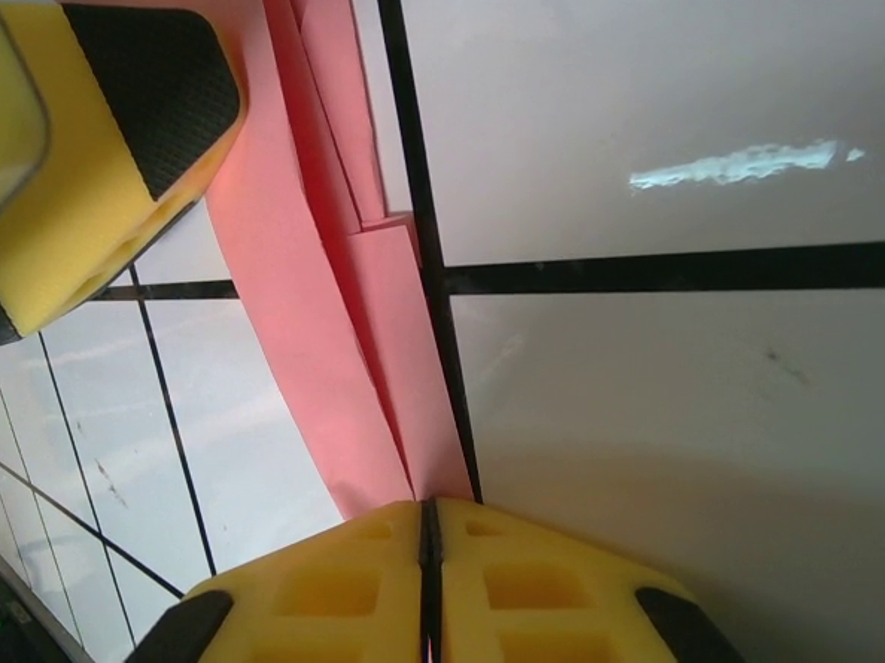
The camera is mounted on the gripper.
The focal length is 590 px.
- Camera frame question: should the TCP go up or down to point at the folded paper @ <318, 291>?
- up
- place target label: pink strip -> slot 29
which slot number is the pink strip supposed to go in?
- slot 29
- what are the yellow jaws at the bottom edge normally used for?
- gripping and picking up objects
- How far must I translate sideways so my jaws align with the folded paper @ <318, 291> (cm)?
- 2 centimetres left
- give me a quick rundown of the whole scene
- A wrist or gripper camera looks at a glossy pale tiled surface with dark lines between the tiles. Strips of pink paper-like material run from the top down to the closed yellow jaws at the bottom. A yellow and black object sits at the upper left, and there's a bright reflection on the tile at the upper right.
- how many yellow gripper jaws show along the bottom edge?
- two
